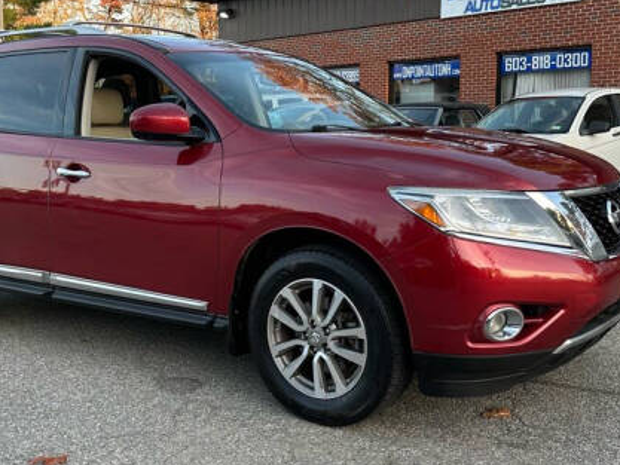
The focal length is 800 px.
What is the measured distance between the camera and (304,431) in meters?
3.47

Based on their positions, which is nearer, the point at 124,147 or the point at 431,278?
the point at 431,278

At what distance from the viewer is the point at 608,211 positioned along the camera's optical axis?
3.62m

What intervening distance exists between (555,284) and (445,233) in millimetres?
479

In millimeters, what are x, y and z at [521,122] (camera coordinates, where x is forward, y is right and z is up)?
(10988, 2872, 1506)

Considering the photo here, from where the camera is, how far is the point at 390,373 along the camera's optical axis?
10.7 ft

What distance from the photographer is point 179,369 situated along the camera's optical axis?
4.31 metres

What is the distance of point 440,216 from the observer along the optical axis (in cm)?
313

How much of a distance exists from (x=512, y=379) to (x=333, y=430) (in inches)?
30.9

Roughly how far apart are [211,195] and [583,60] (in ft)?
42.7

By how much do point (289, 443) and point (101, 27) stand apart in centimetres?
283

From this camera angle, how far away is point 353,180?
3298mm

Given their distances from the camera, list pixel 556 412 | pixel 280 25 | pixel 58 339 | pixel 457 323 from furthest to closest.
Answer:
pixel 280 25, pixel 58 339, pixel 556 412, pixel 457 323

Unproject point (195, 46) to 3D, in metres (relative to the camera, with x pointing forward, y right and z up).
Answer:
(4.34, -0.63, 1.02)

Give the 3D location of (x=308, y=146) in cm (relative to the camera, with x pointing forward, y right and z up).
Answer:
(351, -1, 38)

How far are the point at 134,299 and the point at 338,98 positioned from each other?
1573 mm

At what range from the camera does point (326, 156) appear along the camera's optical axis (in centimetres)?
343

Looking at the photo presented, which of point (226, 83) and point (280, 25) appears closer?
point (226, 83)

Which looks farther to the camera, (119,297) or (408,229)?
(119,297)

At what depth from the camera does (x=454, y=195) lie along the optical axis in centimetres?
315

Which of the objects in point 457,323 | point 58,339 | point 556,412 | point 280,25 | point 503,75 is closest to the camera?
point 457,323

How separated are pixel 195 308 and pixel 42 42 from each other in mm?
1978

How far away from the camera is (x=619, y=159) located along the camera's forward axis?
1092 centimetres
